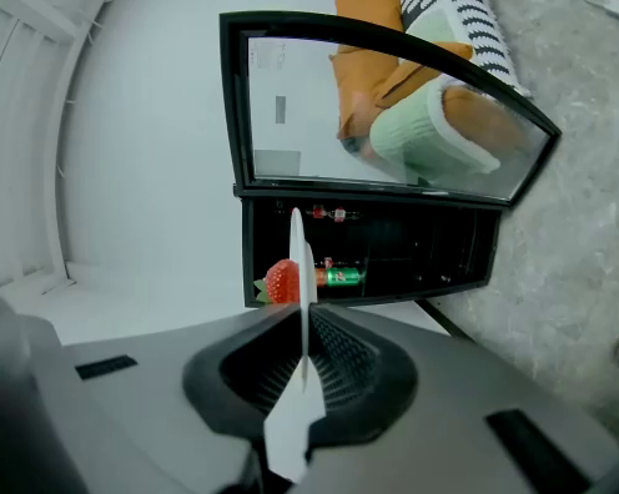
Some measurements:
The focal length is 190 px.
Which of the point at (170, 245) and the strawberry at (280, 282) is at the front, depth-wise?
strawberry at (280, 282)
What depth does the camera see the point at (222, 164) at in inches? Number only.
31.7
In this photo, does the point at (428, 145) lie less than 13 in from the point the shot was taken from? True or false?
False
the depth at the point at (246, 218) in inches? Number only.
19.4
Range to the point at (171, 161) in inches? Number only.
30.2
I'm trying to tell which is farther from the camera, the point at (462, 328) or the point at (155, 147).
point at (462, 328)
